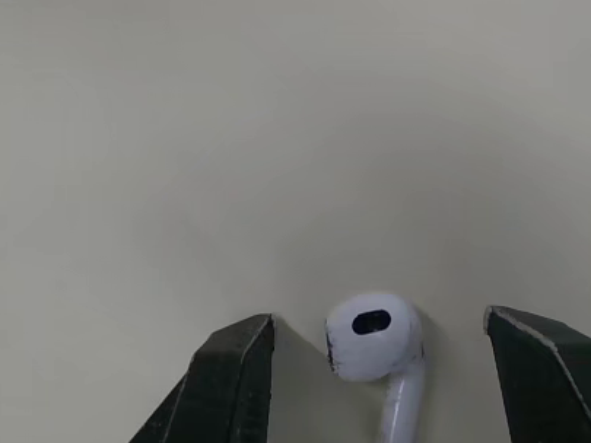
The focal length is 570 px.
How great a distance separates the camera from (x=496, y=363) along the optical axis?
0.09 m

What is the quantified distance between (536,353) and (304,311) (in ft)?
0.13

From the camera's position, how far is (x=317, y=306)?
100 mm

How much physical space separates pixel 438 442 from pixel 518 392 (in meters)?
0.02

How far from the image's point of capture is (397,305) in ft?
0.32

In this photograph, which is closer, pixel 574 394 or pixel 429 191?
pixel 574 394

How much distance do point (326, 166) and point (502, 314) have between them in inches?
1.62

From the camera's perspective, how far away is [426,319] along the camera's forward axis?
0.10 m

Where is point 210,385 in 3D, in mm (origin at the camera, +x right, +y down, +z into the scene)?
(-11, 21, 73)

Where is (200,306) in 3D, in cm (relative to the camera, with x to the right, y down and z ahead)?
(-1.7, 1.5, 10.1)

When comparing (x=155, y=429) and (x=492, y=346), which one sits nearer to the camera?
(x=155, y=429)

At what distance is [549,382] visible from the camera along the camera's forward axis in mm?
74

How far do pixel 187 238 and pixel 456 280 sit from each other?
4.9 cm

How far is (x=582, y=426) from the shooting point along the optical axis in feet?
0.20

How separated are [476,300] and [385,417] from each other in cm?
2.6

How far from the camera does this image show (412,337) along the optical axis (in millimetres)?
95

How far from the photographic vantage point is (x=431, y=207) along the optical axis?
104 millimetres

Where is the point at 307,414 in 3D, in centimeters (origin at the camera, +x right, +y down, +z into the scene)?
(0.2, 3.3, 9.5)

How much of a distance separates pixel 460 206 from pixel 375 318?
0.087 feet

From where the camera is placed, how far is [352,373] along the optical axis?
0.09 metres
